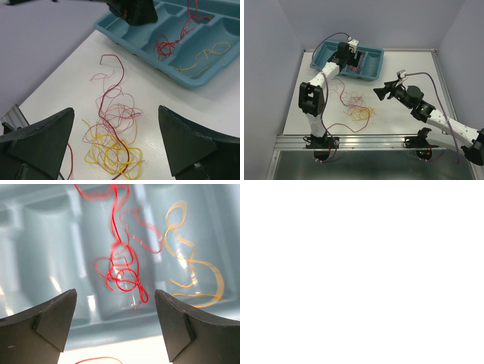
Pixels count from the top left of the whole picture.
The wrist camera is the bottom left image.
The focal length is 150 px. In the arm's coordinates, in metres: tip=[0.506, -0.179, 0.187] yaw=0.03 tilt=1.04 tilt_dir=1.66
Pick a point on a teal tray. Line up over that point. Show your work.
Teal tray: at (45, 240)
Spot straight below the gripper: (126, 294)
Gap right in the picture ≈ -0.169 m
Gap up in the picture ≈ 0.115 m
Picture right, in the arm's axes = (cos(yaw), sin(yaw)) = (cos(0.03), sin(0.03)) = (1.000, 0.030)
Picture up, in the arm's axes = (-sin(yaw), cos(yaw)) = (-0.030, 1.000)
Move = gap right × picture right + gap up × picture up = -0.169 × (1.000, 0.030) + 0.115 × (-0.030, 1.000) = (-0.172, 0.110) m
Goal = tip + move = (0.506, -0.179) + (-0.172, 0.110) = (0.334, -0.069) m
Distance to move = √((-0.172)² + 0.110²) = 0.204 m
Already lined up (within 0.02 m)? 0.204 ≥ 0.02, so no
